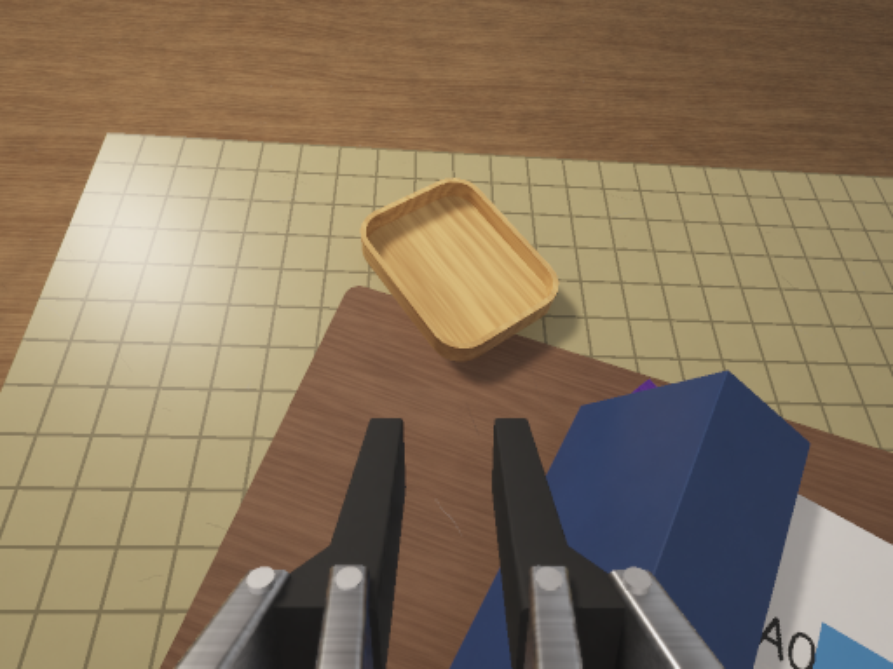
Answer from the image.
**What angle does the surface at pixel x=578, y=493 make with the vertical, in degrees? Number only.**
22

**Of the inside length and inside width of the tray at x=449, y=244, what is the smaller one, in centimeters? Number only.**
8.0

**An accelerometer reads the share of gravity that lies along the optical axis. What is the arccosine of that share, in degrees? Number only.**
29

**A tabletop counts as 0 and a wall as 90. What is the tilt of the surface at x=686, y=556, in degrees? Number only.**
22

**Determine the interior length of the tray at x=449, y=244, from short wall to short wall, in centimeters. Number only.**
10.5

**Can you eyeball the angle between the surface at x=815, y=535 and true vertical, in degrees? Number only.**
90

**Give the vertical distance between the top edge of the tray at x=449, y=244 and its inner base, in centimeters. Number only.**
1.4

